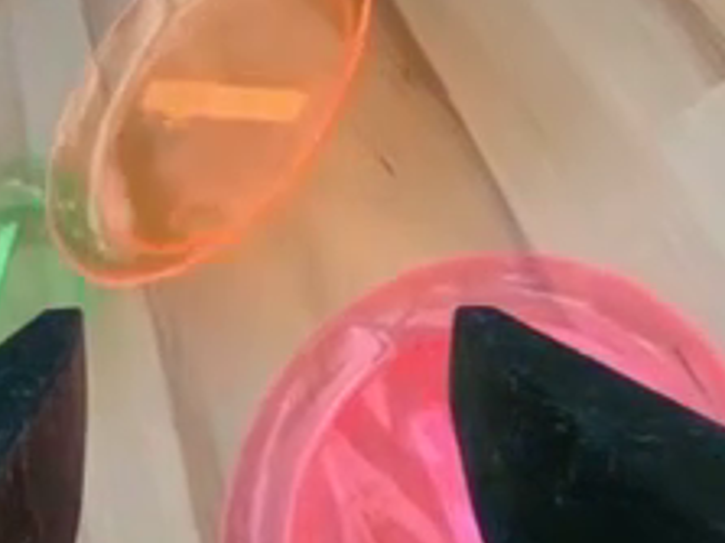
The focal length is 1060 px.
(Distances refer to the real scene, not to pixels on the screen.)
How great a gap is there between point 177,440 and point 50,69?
0.225 meters

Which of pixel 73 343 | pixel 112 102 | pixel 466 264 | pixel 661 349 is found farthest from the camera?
pixel 112 102

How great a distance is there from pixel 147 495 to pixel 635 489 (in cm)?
31.1

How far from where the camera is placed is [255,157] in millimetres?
407

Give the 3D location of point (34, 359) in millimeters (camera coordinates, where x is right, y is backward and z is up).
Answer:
(-28, -88, -8)

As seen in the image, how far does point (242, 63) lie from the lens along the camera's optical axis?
1.416 feet

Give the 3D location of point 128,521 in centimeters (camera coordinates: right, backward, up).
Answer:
(-8.2, -36.7, -8.7)

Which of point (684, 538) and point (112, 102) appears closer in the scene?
point (684, 538)

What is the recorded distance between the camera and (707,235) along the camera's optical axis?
31.0cm

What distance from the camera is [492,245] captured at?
0.341 meters

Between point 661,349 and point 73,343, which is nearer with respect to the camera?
point 73,343

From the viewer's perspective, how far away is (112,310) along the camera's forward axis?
1.358 feet

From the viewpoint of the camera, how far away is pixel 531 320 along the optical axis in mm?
322

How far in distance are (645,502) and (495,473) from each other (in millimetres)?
24

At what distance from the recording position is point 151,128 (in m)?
0.442

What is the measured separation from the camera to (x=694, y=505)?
2.83 inches

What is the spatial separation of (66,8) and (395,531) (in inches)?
13.01

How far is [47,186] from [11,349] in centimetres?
38.3

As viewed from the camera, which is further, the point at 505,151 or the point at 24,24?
the point at 24,24

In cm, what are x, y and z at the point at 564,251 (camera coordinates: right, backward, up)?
(5.8, -32.8, 0.7)

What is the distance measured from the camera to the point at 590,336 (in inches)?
12.29

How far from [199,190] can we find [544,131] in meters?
0.138

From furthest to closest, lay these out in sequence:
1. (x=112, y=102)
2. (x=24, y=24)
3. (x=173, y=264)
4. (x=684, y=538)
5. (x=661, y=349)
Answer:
1. (x=24, y=24)
2. (x=112, y=102)
3. (x=173, y=264)
4. (x=661, y=349)
5. (x=684, y=538)
